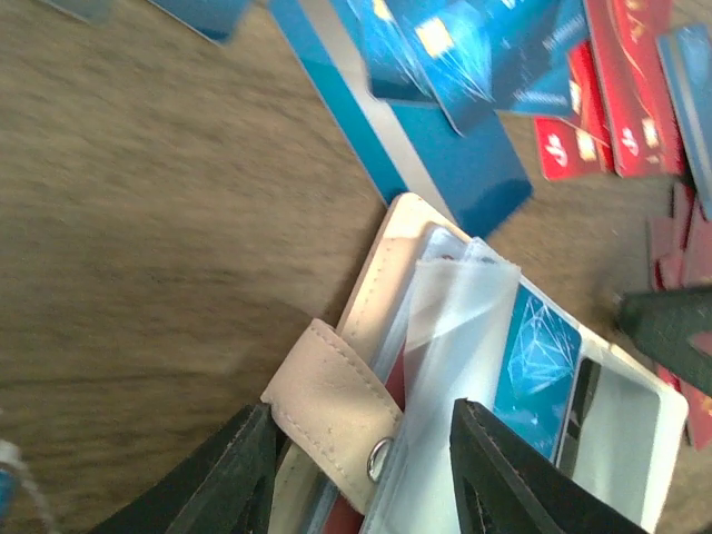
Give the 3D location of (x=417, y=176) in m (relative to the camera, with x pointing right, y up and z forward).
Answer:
(0.016, 0.027, 0.123)

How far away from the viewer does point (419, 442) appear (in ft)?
0.323

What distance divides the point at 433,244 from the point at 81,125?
8.3 cm

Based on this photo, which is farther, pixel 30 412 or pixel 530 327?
pixel 530 327

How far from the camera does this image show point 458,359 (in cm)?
10.5

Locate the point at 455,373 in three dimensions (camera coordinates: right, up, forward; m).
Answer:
(0.023, -0.024, 0.104)

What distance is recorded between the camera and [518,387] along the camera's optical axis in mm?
120

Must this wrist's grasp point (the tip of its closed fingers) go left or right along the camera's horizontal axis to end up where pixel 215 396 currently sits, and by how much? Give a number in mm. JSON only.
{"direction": "left", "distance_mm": 32}

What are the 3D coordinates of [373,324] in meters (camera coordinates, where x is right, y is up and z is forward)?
(0.003, -0.013, 0.109)

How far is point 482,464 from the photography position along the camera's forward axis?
7.2 cm

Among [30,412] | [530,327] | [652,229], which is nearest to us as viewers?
[30,412]

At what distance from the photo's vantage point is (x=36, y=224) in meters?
0.080

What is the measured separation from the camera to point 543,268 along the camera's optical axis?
0.486ft

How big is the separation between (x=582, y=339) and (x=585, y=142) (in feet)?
0.244

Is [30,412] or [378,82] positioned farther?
[378,82]

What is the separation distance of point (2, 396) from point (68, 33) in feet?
0.226

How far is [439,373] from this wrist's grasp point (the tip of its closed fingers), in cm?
2.2

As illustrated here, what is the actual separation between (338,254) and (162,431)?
0.055 metres

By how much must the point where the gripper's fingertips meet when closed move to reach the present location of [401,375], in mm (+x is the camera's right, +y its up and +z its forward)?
(9, 10, 10)

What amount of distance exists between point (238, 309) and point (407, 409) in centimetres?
4.4

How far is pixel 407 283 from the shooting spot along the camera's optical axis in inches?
4.43

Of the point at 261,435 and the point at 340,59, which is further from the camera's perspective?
the point at 340,59

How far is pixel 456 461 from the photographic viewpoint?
9.0cm

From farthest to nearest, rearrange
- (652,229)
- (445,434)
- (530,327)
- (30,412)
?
(652,229) → (530,327) → (445,434) → (30,412)

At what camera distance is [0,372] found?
0.251 feet

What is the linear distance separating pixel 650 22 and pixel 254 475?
22.9cm

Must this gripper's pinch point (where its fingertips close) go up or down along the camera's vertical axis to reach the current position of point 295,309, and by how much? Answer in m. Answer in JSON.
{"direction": "up", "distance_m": 0.025}
